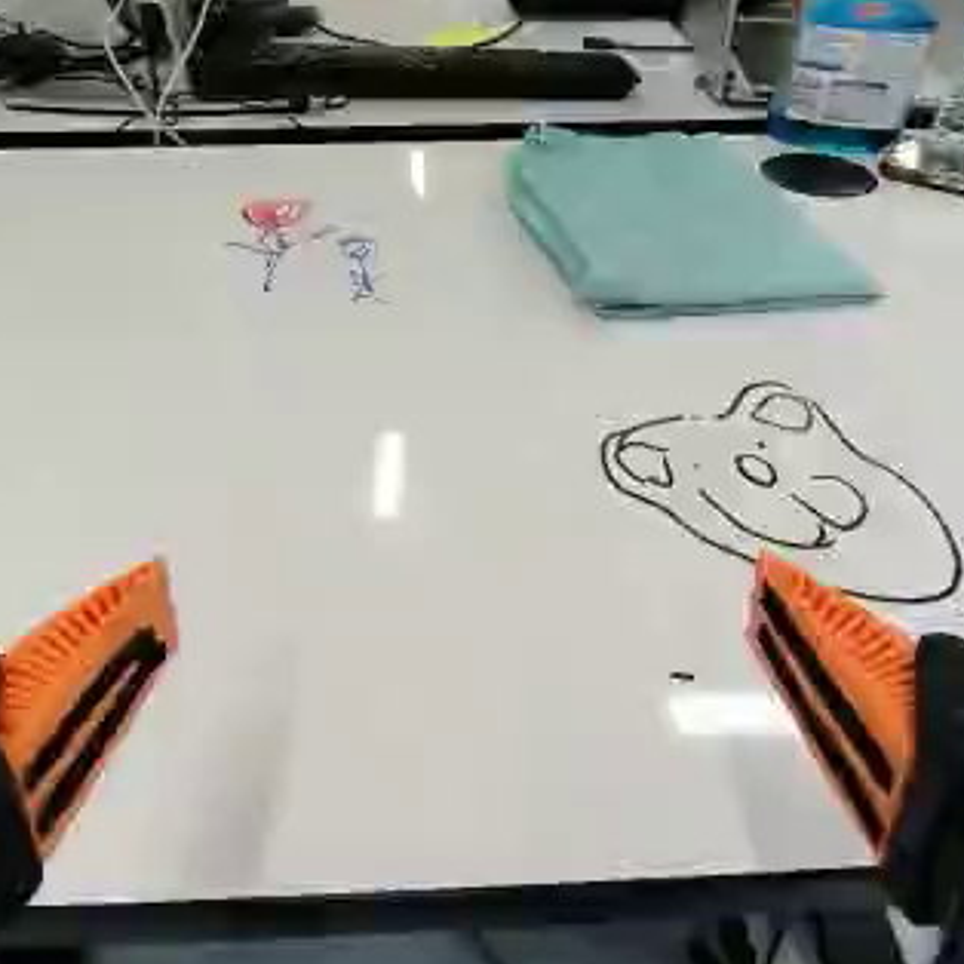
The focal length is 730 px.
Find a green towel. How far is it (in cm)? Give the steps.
Location: (658, 222)
Opposite edges: (517, 217), (817, 234)
Span in the image = √((817 − 517)² + (234 − 217)²) = 300 px
Physical span ≈ 20.6 cm
Distance = focal length × physical span ÷ span in the image = 730 × 20.6 ÷ 300 = 50.1 cm
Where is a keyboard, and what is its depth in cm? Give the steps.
Location: (271, 69)
Opposite edges: (191, 68), (633, 72)
Span in the image = √((633 − 191)² + (72 − 68)²) = 442 px
Physical span ≈ 43.4 cm
Distance = focal length × physical span ÷ span in the image = 730 × 43.4 ÷ 442 = 71.7 cm
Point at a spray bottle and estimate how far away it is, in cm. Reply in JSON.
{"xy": [864, 13], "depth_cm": 57.2}
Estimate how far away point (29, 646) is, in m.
0.14
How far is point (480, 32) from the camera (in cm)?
92.1
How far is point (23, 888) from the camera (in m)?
0.12
